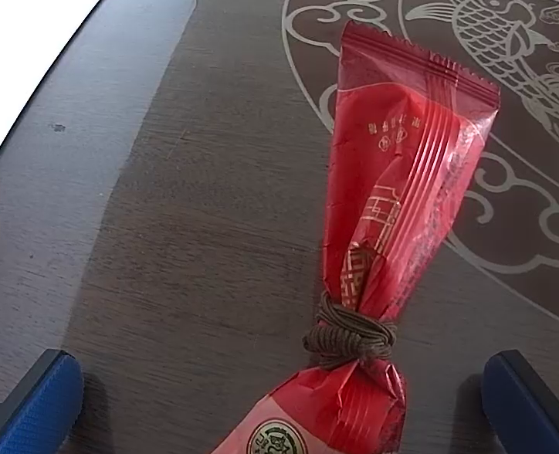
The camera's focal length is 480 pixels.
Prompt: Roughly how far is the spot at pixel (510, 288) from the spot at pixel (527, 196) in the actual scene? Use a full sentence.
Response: The spot at pixel (527, 196) lies at a distance from the spot at pixel (510, 288) of about 1.5 in.

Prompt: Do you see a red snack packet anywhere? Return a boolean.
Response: True

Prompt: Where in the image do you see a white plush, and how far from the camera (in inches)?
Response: I can't tell, because I don't see any white plush.

